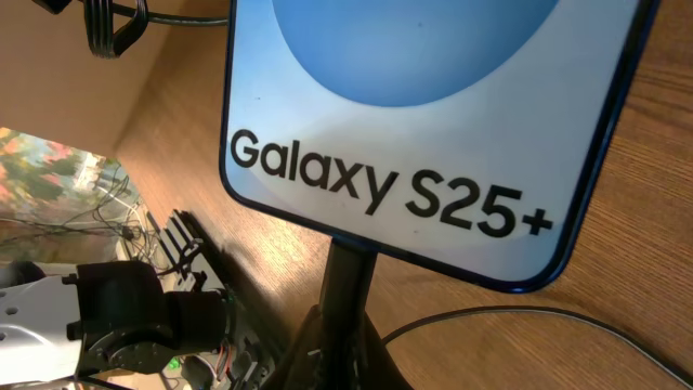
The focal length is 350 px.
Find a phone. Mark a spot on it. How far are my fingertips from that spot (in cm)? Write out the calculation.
Where the fingertips would meet: at (342, 323), depth ≈ 9.5 cm
Phone: at (422, 112), depth ≈ 6.1 cm
Forward = object depth - fingertip depth = 6.1 - 9.5 = -3.4 cm
Right of the fingertips ≈ 1.4 cm
Down from the fingertips ≈ -4.9 cm
Distance = √(forward² + right² + down²) = √((-3.4)² + 1.4² + (-4.9)²) = 6.1 cm
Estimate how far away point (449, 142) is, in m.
0.060
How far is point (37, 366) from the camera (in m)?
0.247
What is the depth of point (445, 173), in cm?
6.1
